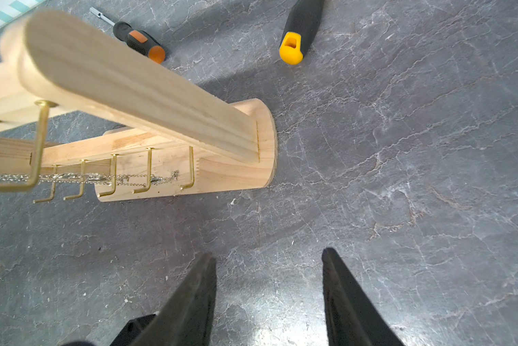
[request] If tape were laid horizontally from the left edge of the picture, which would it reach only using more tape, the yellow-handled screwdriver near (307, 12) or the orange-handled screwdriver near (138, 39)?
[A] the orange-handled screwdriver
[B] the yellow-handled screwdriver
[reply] [B]
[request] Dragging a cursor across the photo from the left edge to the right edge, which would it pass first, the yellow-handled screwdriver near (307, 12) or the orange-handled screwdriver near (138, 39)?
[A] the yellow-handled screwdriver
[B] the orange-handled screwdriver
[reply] [B]
